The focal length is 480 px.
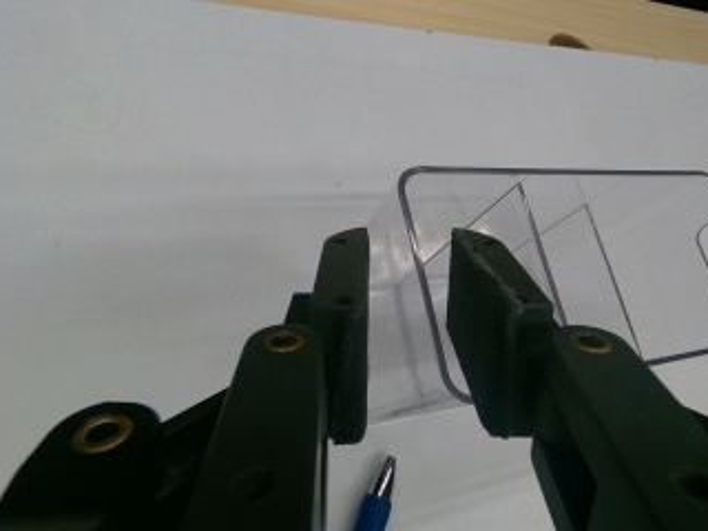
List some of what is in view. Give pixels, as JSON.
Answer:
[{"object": "clear organizer", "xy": [571, 264]}]

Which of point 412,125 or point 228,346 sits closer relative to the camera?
point 228,346

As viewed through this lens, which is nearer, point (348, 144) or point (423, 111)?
point (348, 144)

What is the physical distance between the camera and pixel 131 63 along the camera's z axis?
0.230m

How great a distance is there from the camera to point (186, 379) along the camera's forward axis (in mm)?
188

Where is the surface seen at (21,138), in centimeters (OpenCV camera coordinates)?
(-13.7, -5.2, 20.2)

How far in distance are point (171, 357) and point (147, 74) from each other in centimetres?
13.5

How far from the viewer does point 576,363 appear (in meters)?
0.067

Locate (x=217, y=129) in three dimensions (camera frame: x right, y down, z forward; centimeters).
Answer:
(-6.4, -6.5, 23.1)

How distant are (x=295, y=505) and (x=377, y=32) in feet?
0.948

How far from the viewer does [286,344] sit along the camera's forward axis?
0.074 meters

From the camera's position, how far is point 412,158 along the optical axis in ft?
0.845

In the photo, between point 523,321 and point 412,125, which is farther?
point 412,125

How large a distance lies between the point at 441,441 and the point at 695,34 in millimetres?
470

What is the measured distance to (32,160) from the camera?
0.201m

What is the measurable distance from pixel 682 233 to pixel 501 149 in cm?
12.1

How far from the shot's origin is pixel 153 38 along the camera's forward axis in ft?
0.781

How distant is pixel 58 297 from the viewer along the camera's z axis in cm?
18.5
